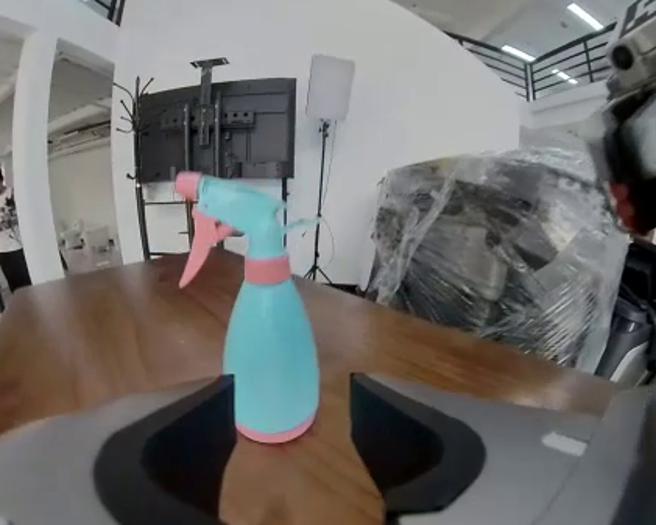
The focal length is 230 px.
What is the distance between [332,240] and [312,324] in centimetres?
151.5

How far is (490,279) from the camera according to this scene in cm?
42.5

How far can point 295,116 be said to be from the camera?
1421 mm

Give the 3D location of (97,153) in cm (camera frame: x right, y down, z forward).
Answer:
(-517.0, -254.5, 356.6)

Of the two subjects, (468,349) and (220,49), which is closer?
(468,349)

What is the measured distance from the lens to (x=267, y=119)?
1365mm

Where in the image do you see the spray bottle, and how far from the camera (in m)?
(267, 338), 0.140 m

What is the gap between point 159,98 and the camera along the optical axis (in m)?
1.211

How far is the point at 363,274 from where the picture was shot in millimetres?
1837

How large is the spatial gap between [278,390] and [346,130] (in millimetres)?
1843

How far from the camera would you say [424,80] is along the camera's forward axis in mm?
1599

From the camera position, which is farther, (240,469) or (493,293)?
(493,293)

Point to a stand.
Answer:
(218, 136)

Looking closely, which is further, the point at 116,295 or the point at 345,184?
the point at 345,184

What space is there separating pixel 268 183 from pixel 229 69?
1.020 m

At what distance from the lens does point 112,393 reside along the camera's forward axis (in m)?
0.158

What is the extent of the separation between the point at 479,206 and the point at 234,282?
0.511m

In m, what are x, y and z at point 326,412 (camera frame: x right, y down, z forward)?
(0.002, 0.139, 0.199)

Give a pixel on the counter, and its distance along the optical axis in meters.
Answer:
(94,338), 0.219 meters

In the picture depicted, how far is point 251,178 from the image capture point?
1481 millimetres
